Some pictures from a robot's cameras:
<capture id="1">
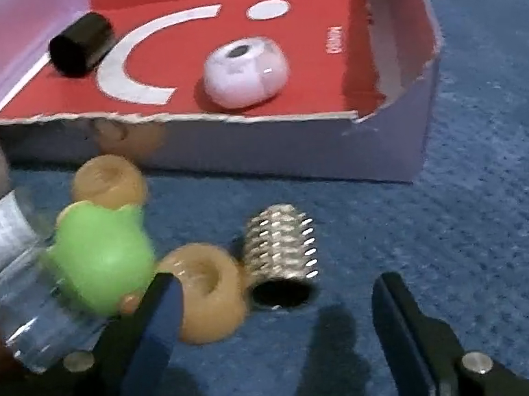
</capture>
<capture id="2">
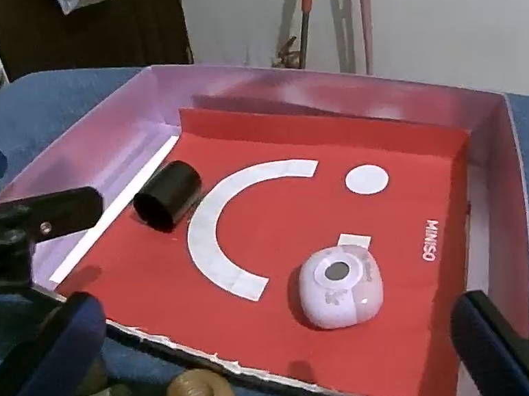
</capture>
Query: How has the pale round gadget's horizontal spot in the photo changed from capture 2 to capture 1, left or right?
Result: left
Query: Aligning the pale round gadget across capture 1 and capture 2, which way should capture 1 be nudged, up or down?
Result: down
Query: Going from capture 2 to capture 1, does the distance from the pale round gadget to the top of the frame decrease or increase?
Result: decrease
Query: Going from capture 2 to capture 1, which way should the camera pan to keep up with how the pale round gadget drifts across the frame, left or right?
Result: left
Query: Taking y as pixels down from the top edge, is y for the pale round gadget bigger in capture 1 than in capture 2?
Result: no
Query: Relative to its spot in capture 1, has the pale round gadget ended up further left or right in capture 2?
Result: right
